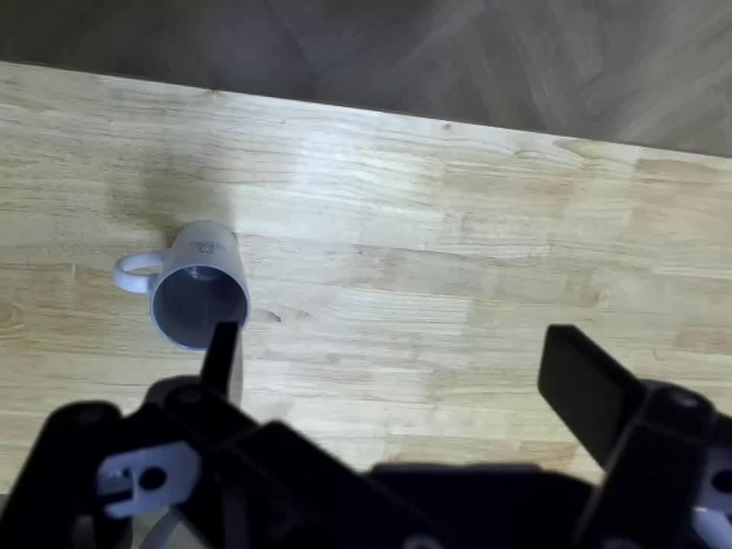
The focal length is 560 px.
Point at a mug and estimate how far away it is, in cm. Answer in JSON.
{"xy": [210, 242], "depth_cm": 50.9}
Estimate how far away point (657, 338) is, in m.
0.70
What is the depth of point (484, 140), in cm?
56.6
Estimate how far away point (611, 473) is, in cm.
8.7
